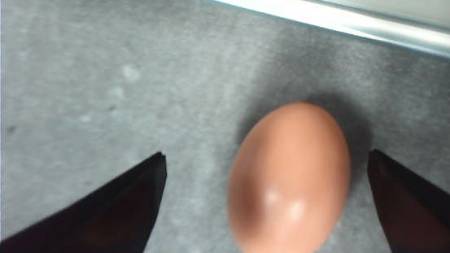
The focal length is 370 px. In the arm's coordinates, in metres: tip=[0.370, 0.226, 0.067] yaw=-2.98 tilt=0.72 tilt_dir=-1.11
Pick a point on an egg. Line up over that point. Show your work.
Egg: at (289, 184)
Spot straight below the gripper: (273, 163)
Offset right in the picture ≈ 0.006 m
Offset up in the picture ≈ -0.007 m
Picture right, in the arm's axes = (cos(yaw), sin(yaw)) = (cos(-2.98), sin(-2.98)) = (-0.987, -0.161)
Picture up, in the arm's axes = (-sin(yaw), cos(yaw)) = (0.161, -0.987)
Move = offset right × picture right + offset up × picture up = 0.006 × (-0.987, -0.161) + (-0.007) × (0.161, -0.987) = (-0.007, 0.006) m
Target = tip + move = (0.370, 0.226) + (-0.007, 0.006) = (0.363, 0.232) m
Length of the move = √((-0.007)² + 0.006²) = 0.009 m
Already lined up (within 0.02 m)? 0.009 < 0.02, so yes
